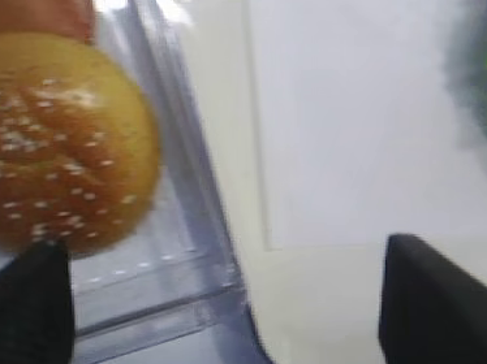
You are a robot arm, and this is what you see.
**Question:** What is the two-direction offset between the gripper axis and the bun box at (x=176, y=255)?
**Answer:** left: 1.9 cm, then down: 7.2 cm

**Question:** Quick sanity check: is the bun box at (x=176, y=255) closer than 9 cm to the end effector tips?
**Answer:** no

